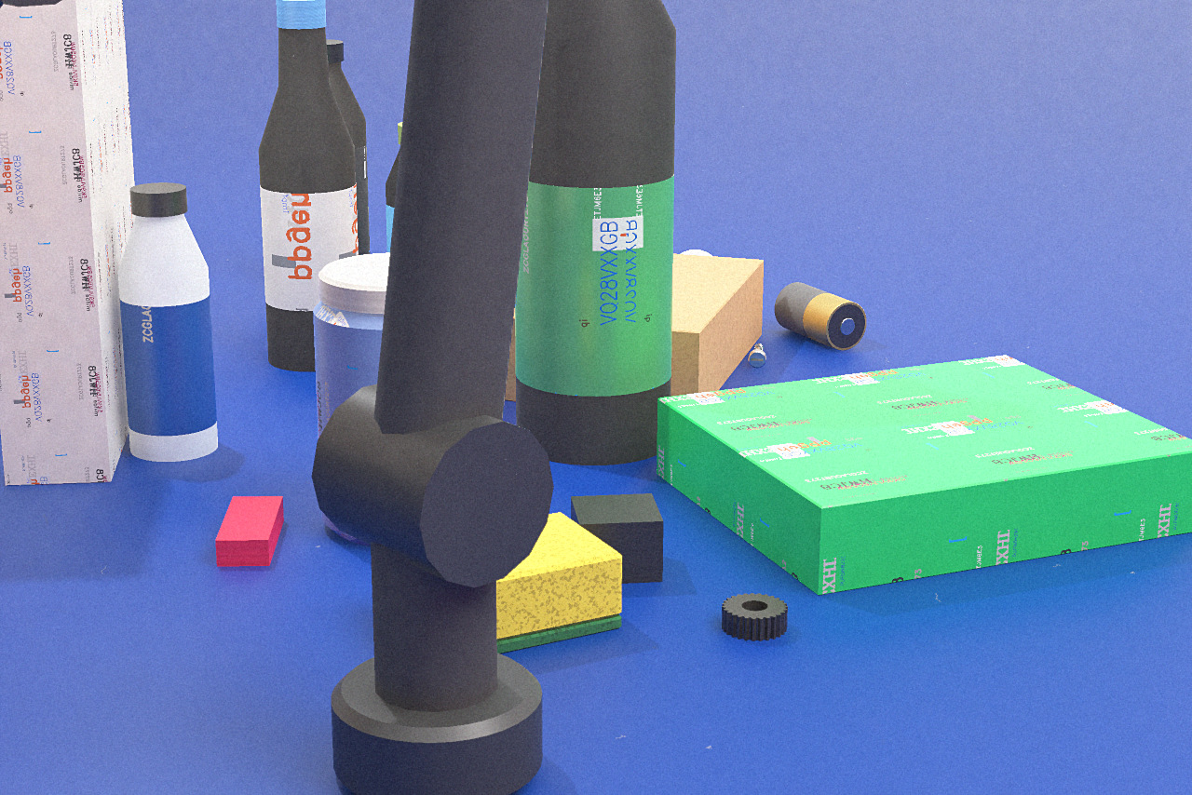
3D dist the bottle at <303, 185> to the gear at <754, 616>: 49.2 cm.
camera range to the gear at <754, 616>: 88.5 cm.
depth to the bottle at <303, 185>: 124.3 cm.
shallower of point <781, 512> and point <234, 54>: Point <781, 512>.
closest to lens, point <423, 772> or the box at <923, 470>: Point <423, 772>.
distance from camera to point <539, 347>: 110.0 cm.
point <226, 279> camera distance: 150.9 cm.
